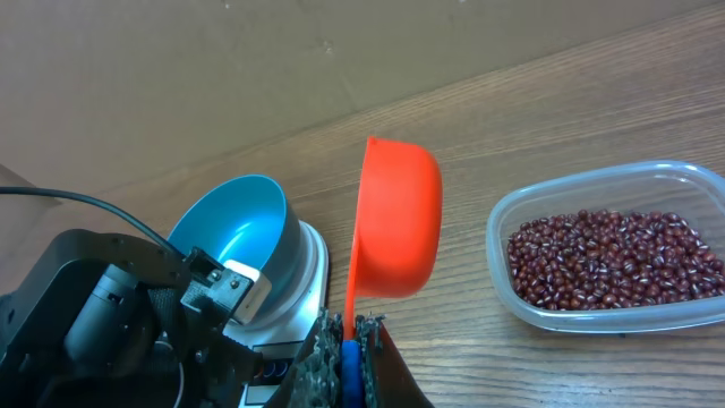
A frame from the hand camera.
Input: I'd like to know how much farther the bowl located at 240,215 is than the spot at 588,362 from where the camera is.
[A] 392mm
[B] 182mm
Output: B
Input: camera to the spot at 611,220 distance pls
[A] 206mm
[B] 99mm
[C] 297mm
[D] 143mm
Output: C
Input: How far is the bowl located at 240,215 located from the spot at 485,356?
[A] 316mm
[B] 533mm
Output: A
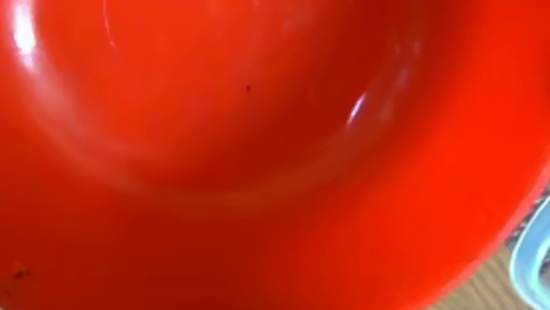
Input: camera to the red measuring scoop located at 221,32 distance pls
[A] 92mm
[B] 196mm
Output: A
Input: How far is the red measuring scoop located at 221,32 located from the spot at 175,0?
Output: 8mm
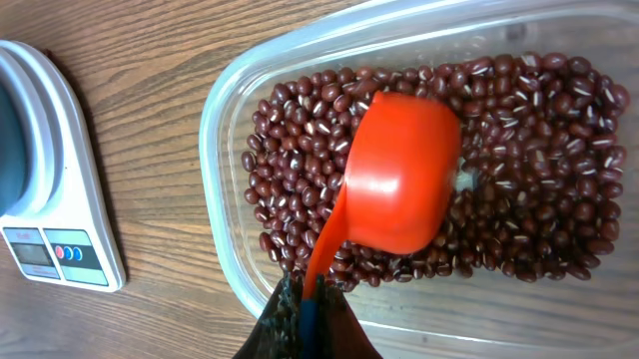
Input: camera to the red scoop located at 399,184 distance pls
[A] 235mm
[B] 352mm
[C] 156mm
[D] 104mm
Output: D
Input: How far is the beans located at 539,200 located from the red scoop located at 399,184?
[A] 8mm
[B] 33mm
[C] 66mm
[D] 17mm
Output: C
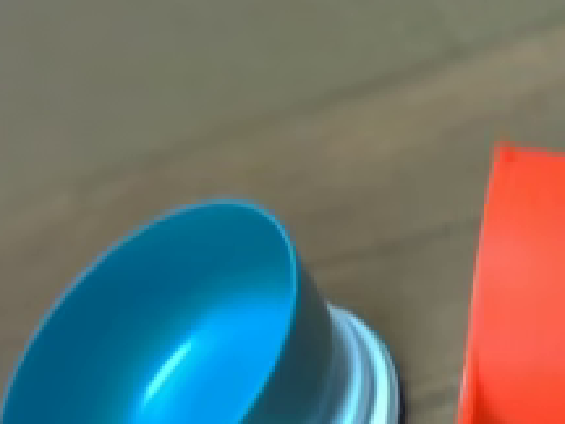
Input: camera to the spot at 375,197 distance pls
[A] 1065mm
[B] 279mm
[C] 545mm
[D] 143mm
Output: C
Input: How far is the spot at 168,145 located from the spot at 364,354?
[A] 587mm
[B] 135mm
[C] 220mm
[D] 359mm
Output: D
